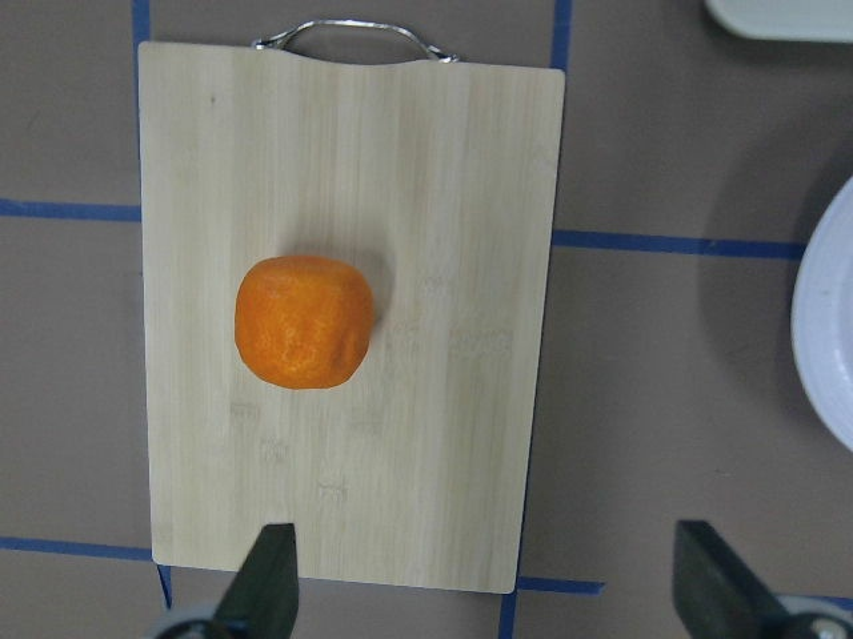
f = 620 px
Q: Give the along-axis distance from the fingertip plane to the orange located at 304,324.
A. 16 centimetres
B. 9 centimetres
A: A.
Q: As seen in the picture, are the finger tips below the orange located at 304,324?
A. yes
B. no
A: A.
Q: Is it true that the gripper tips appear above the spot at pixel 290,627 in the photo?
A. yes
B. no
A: A.
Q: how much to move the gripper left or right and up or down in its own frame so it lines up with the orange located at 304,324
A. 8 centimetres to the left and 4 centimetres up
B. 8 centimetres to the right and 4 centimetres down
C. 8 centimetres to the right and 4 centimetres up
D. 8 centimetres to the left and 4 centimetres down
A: A.
